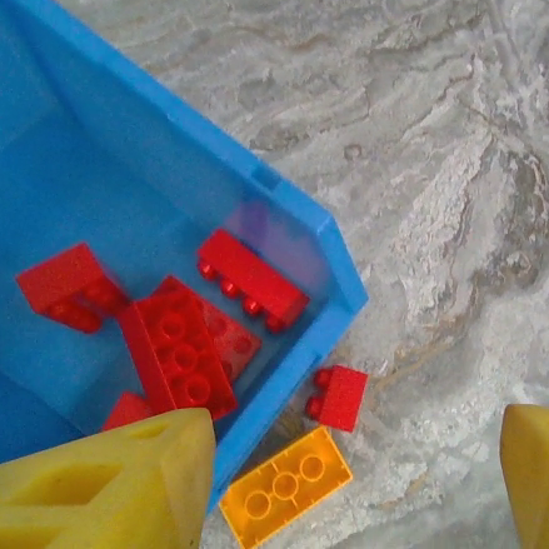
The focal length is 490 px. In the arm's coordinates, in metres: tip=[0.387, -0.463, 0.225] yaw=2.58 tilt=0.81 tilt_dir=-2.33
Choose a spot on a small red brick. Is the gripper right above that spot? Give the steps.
Small red brick: at (339, 397)
Where the gripper would land: (286, 429)
Offset right in the picture ≈ 0.025 m
Offset up in the picture ≈ 0.017 m
Picture right, in the arm's axes = (cos(yaw), sin(yaw)) = (cos(2.58), sin(2.58)) = (-0.846, 0.533)
Picture up, in the arm's axes = (-sin(yaw), cos(yaw)) = (-0.533, -0.846)
Move = offset right × picture right + offset up × picture up = 0.025 × (-0.846, 0.533) + 0.017 × (-0.533, -0.846) = (-0.030, -0.001) m
New position = tip + move = (0.387, -0.463) + (-0.030, -0.001) = (0.357, -0.464) m
Length of the move = √((-0.030)² + (-0.001)²) = 0.030 m
Lined up (within 0.02 m)? 0.030 ≥ 0.02, so no
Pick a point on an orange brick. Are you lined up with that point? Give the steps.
Orange brick: at (287, 488)
Where the gripper would land: (286, 429)
Offset right in the picture ≈ 0.000 m
Offset up in the picture ≈ -0.028 m
Picture right, in the arm's axes = (cos(yaw), sin(yaw)) = (cos(2.58), sin(2.58)) = (-0.846, 0.533)
Picture up, in the arm's axes = (-sin(yaw), cos(yaw)) = (-0.533, -0.846)
Move = offset right × picture right + offset up × picture up = 0.000 × (-0.846, 0.533) + (-0.028) × (-0.533, -0.846) = (0.015, 0.024) m
New position = tip + move = (0.387, -0.463) + (0.015, 0.024) = (0.402, -0.439) m
Length of the move = √(0.015² + 0.024²) = 0.028 m
Lined up (within 0.02 m)? 0.028 ≥ 0.02, so no
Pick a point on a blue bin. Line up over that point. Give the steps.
Blue bin: at (299, 211)
Where the gripper would land: (286, 429)
Offset right in the picture ≈ -0.006 m (as if seen from straight overhead; perspective puts the point's pixel right of the landing spot)
Offset up in the picture ≈ 0.083 m
Picture right, in the arm's axes = (cos(yaw), sin(yaw)) = (cos(2.58), sin(2.58)) = (-0.846, 0.533)
Picture up, in the arm's axes = (-sin(yaw), cos(yaw)) = (-0.533, -0.846)
Move = offset right × picture right + offset up × picture up = -0.006 × (-0.846, 0.533) + 0.083 × (-0.533, -0.846) = (-0.039, -0.073) m
New position = tip + move = (0.387, -0.463) + (-0.039, -0.073) = (0.348, -0.536) m
Length of the move = √((-0.039)² + (-0.073)²) = 0.083 m
Already lined up (within 0.02 m)? 0.083 ≥ 0.02, so no
